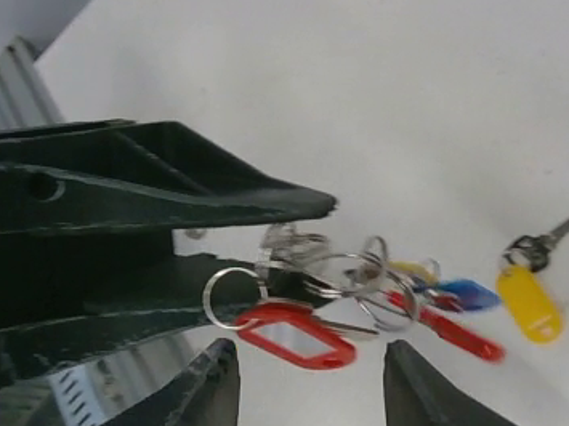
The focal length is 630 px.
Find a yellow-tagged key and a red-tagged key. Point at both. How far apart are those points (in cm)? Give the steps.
Yellow-tagged key: pixel (534, 313), depth ≈ 34.2 cm
Red-tagged key: pixel (286, 330), depth ≈ 19.9 cm
Offset across the image ≈ 12.9 cm
Depth offset = 34.2 − 19.9 = 14.3 cm
Straight-line distance = √(offset across the image² + depth offset²) = √(12.9² + 14.3²) = 19.3 cm
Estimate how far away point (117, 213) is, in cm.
17.3
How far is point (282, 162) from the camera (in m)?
0.458
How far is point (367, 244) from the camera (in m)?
0.403
